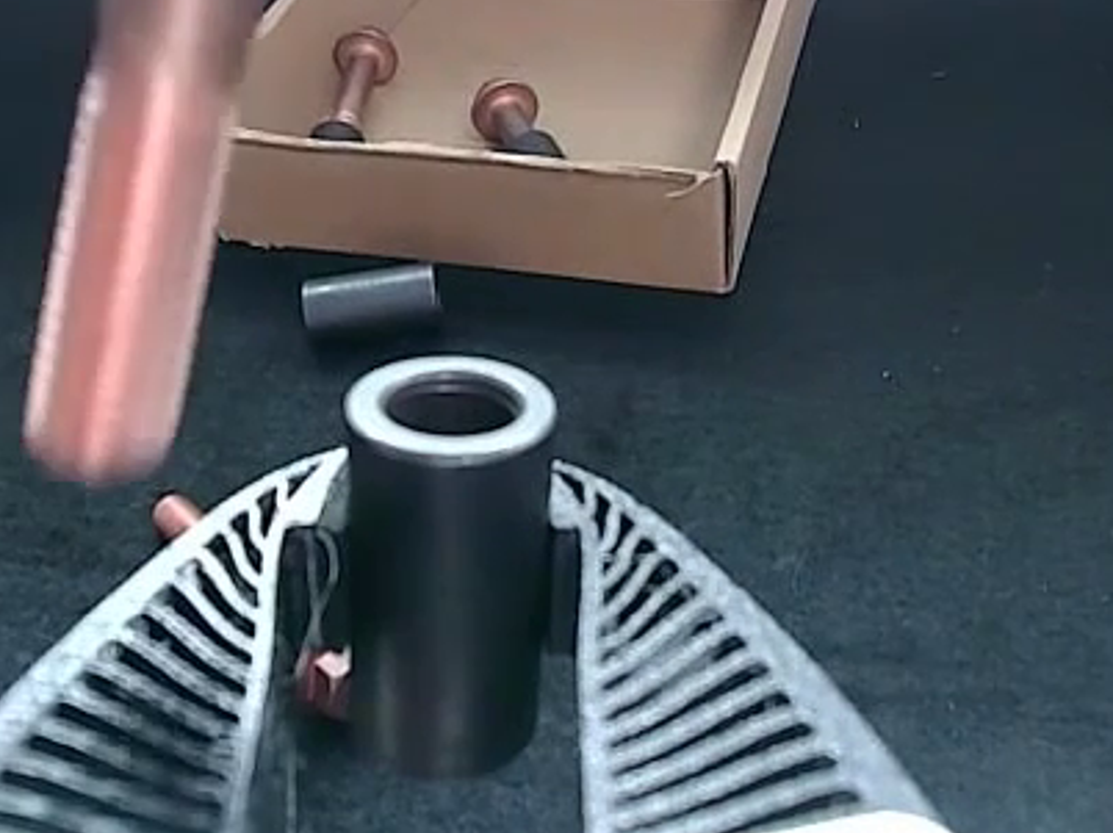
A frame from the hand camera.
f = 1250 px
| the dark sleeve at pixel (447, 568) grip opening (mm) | 20 |
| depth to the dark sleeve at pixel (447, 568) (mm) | 114 |
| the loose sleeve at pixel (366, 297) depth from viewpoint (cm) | 32 |
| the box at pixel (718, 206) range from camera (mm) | 302 |
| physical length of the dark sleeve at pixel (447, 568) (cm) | 4 |
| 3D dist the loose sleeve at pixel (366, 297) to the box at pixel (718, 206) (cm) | 9 |
